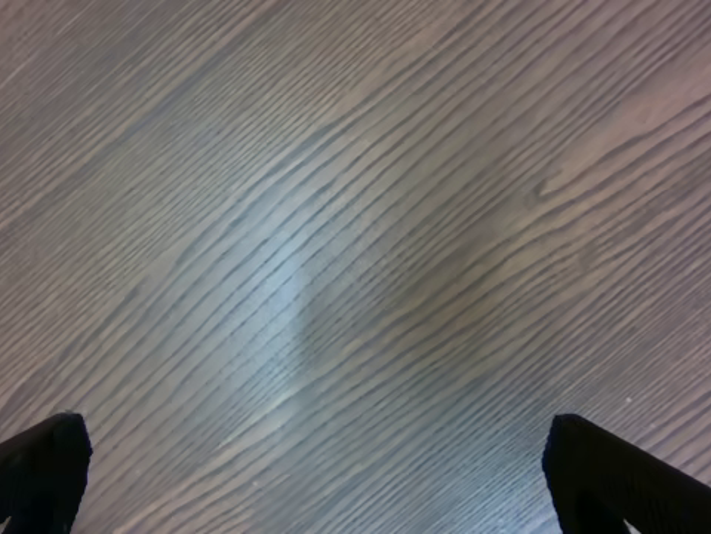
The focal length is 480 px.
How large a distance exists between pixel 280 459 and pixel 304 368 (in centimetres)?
6.3

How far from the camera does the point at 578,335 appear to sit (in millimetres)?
321

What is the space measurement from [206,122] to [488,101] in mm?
186

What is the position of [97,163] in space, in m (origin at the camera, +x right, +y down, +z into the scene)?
(-0.178, -0.071, 0.314)

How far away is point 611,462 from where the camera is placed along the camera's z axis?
3.09 inches

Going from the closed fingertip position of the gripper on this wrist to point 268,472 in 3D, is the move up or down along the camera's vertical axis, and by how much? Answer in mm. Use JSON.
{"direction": "down", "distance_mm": 103}

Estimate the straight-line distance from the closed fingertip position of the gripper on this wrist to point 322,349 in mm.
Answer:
224

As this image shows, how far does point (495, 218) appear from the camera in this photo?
0.320m

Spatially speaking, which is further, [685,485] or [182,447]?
[182,447]

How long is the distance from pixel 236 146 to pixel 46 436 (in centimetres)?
26.4

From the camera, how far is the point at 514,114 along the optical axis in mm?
320

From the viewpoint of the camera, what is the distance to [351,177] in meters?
0.317

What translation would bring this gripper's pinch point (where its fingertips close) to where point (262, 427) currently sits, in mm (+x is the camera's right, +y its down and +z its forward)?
(-53, 73, 222)

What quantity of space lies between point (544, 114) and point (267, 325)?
22.6 centimetres

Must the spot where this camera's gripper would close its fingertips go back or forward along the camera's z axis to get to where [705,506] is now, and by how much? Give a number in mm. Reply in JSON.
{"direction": "back", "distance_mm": 31}

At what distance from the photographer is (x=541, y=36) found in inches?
12.59

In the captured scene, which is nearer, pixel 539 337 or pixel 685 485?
pixel 685 485

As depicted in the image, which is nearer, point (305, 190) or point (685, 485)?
point (685, 485)

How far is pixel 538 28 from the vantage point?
1.049ft

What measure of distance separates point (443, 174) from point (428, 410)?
15.4 centimetres

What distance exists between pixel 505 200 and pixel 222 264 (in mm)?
190

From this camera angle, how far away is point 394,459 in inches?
12.55

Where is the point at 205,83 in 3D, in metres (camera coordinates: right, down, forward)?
(-0.102, -0.124, 0.315)

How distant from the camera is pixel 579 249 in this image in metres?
0.321

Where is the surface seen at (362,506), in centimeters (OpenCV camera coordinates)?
(0.4, 15.8, 31.8)
